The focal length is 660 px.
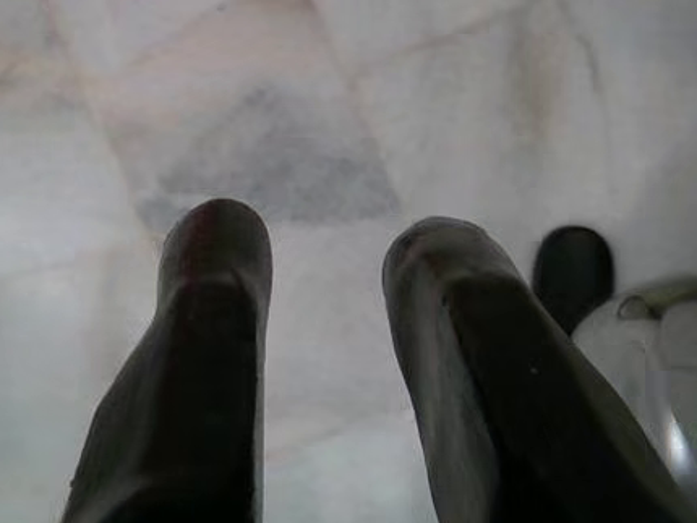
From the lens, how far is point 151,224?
0.651 m

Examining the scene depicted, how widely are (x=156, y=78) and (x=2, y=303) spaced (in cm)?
29.8

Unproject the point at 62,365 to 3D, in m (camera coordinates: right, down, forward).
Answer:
(-0.305, 0.112, 0.681)

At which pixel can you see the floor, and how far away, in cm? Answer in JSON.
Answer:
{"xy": [7, 153], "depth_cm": 65.9}

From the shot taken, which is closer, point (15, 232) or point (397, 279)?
point (397, 279)

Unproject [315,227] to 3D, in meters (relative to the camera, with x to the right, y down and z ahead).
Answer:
(-0.032, -0.032, 0.635)

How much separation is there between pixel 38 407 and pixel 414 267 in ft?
2.346

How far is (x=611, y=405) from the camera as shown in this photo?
0.214 ft

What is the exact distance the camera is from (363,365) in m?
0.644

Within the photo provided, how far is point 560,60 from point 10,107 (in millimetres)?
551

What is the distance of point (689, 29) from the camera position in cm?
58.3

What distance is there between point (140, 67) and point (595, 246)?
466 millimetres

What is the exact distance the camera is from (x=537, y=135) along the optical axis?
606 mm

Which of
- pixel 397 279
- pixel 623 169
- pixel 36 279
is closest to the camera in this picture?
pixel 397 279

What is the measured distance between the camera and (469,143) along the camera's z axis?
2.009 feet

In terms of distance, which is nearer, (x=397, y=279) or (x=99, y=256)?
(x=397, y=279)

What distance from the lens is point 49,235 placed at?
2.179ft

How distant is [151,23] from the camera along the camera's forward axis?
2.051 feet
